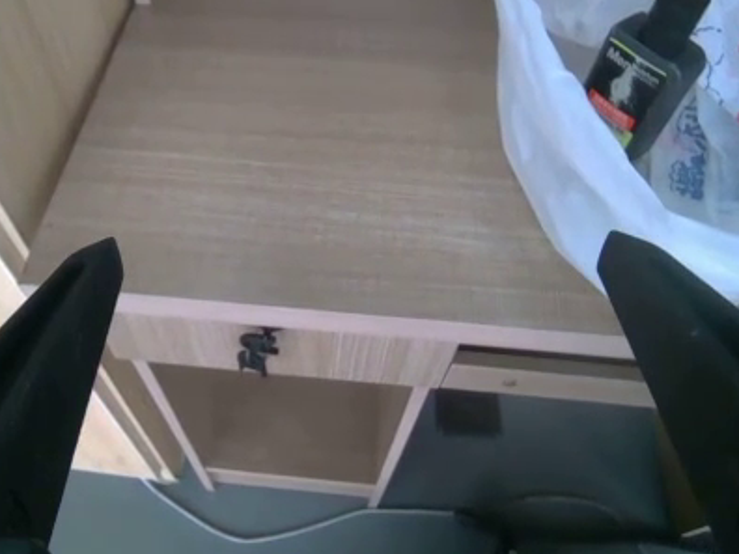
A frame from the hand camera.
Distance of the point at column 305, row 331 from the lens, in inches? Estimated at 18.2in.
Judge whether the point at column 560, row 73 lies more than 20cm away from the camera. yes
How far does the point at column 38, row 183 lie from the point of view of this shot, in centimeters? I'd estimate 44.8cm.
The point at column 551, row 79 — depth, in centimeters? Around 40.8cm.
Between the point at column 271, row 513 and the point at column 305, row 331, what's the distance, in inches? The distance is about 25.9in.
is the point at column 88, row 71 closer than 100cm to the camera yes
